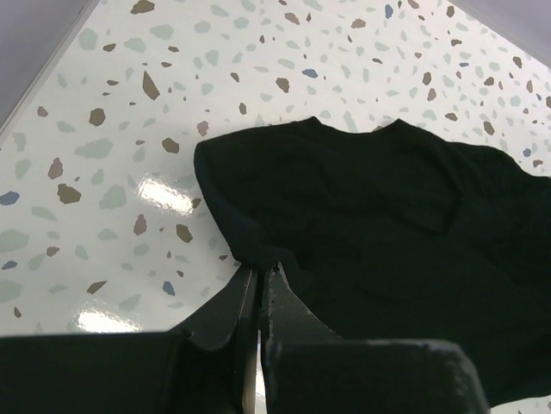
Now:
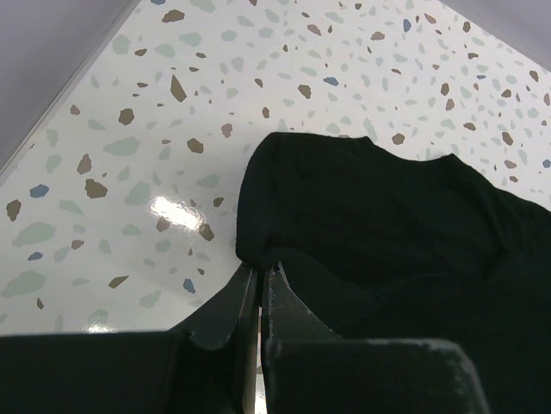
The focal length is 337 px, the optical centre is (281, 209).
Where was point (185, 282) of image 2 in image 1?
[165, 285]
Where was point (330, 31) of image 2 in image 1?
[308, 19]
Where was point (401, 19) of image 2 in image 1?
[383, 5]
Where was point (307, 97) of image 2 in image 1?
[285, 90]
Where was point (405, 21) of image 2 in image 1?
[387, 6]
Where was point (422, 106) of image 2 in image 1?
[403, 97]
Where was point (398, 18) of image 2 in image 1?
[379, 4]
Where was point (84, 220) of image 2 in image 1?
[59, 226]
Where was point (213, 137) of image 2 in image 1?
[189, 136]
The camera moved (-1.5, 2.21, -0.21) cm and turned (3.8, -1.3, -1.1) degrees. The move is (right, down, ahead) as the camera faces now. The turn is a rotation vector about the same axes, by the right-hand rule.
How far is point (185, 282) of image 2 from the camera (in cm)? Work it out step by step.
Same point in image 1: (165, 285)
Lens distortion: small
Without the rotation = (165, 285) rotated by (-3.8, 1.3, 1.1) degrees = (170, 306)
Shift in y = 306 - 282 = 24 px
Pixels from centre = 306 - 209 = 97 px
Depth = (focal length · move down - pixels from centre · move ahead) / shift = (337 · 2.21 - 97 · (-0.21)) / 24 = (744.77 - (-20.37)) / 24 = 765.14 / 24 = 31.9 cm
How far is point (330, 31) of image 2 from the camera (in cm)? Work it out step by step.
Same point in image 1: (308, 19)
Lens distortion: small
Without the rotation = (308, 19) rotated by (-3.8, 1.3, 1.1) degrees = (318, 48)
Shift in y = 48 - 31 = 17 px
Pixels from centre = 48 - 209 = -161 px
Depth = (focal length · move down - pixels from centre · move ahead) / shift = (337 · 2.21 - (-161) · (-0.21)) / 17 = (744.77 - 33.81) / 17 = 710.96 / 17 = 41.8 cm
